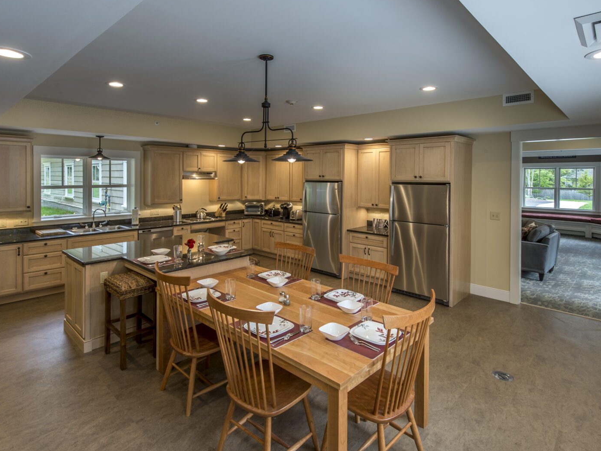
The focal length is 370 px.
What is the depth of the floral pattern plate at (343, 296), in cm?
289.8
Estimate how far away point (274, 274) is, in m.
3.418
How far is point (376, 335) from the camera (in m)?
2.246
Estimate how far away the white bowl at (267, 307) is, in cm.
267.2
